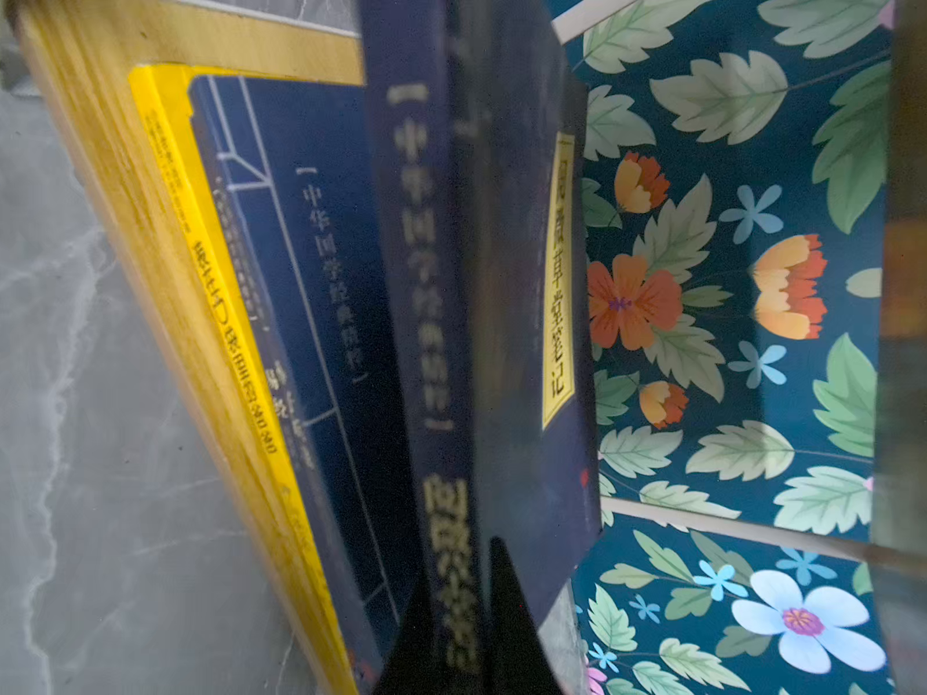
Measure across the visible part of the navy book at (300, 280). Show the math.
Actual size: about 14.9 cm
Opposite edges: (274, 80), (348, 649)
Apparent size = sqrt((348 - 274)^2 + (649 - 80)^2) = 574 px
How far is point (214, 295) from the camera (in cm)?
10.4
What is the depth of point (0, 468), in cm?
10.3
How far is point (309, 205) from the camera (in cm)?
8.8
